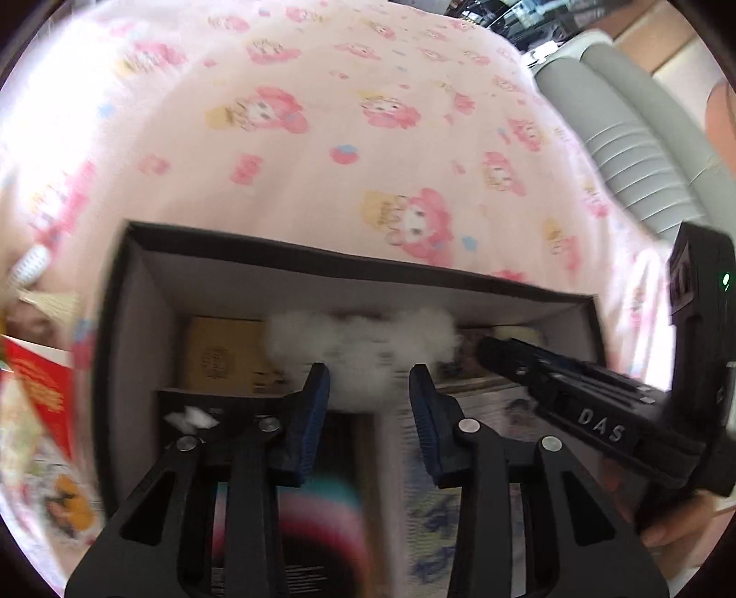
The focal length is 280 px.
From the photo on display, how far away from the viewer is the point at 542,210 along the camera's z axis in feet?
1.084

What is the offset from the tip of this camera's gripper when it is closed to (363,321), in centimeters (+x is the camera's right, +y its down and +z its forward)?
(-0.1, -2.4, 0.8)

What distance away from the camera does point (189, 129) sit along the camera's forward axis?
0.173 m

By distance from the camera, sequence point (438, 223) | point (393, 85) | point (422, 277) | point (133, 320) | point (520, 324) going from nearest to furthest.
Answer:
point (133, 320) < point (422, 277) < point (520, 324) < point (438, 223) < point (393, 85)

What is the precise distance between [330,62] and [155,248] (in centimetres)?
38.1

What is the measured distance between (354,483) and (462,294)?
10.8 centimetres

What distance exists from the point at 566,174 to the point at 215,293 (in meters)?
0.546

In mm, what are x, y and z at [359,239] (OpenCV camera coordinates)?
(-5, -46, 209)

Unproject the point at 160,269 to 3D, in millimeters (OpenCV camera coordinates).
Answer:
(-77, -12, 86)

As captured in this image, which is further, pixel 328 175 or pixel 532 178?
pixel 532 178

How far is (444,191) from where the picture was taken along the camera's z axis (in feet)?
0.870

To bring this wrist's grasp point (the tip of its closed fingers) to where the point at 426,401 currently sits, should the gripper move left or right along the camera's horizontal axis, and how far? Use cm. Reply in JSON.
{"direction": "right", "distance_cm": 2.1}

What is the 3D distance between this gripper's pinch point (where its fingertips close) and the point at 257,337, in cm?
6.4

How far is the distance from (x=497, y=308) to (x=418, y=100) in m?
0.328

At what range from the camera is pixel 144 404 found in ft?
0.263

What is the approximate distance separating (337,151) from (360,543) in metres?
0.292

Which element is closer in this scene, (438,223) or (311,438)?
(311,438)

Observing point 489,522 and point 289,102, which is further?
point 289,102

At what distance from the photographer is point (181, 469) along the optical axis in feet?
0.178

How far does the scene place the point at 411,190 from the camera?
0.811 feet

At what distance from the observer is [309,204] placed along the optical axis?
20.1cm

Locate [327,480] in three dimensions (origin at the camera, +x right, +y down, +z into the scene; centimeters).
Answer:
(-1.9, 8.7, 11.6)

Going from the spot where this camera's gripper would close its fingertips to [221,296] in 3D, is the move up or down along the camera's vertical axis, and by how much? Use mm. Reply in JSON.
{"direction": "up", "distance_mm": 36}

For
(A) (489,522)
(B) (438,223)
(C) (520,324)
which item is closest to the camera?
(A) (489,522)

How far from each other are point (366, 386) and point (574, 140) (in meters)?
0.761

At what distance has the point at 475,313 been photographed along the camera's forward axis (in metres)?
0.163

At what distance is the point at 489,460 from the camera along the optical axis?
62mm
